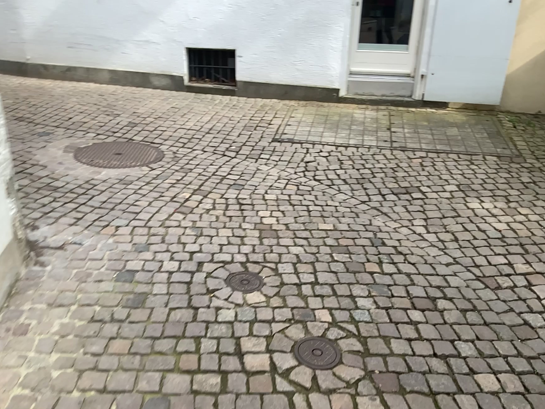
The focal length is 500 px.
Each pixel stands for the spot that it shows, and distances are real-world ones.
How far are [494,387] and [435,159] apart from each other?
8.78ft

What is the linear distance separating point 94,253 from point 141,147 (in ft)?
6.45

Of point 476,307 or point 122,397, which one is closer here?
point 122,397

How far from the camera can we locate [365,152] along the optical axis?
452cm

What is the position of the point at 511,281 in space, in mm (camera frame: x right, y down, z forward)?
(1262, 407, 2671)

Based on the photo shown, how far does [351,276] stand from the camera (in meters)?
2.64

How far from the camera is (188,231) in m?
2.99

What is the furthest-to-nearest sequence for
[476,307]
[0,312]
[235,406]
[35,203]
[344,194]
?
[344,194]
[35,203]
[476,307]
[0,312]
[235,406]

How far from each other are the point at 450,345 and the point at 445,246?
94 centimetres

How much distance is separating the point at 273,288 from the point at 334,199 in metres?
1.26

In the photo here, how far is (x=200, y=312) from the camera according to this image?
228 centimetres

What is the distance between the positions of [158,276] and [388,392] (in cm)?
124

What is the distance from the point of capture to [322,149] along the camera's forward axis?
15.0 ft

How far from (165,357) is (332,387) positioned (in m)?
0.67

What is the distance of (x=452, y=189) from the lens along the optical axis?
12.4ft

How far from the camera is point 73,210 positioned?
315 cm

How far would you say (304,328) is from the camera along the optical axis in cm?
221

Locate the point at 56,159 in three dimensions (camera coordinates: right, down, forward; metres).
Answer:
(-1.76, -0.37, 4.07)

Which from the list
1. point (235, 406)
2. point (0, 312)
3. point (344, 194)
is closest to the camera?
point (235, 406)

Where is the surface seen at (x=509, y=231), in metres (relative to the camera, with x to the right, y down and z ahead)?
(1.48, 0.17, 3.17)

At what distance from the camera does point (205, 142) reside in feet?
15.5

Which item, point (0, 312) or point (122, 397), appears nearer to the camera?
point (122, 397)

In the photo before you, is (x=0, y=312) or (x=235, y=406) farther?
(x=0, y=312)
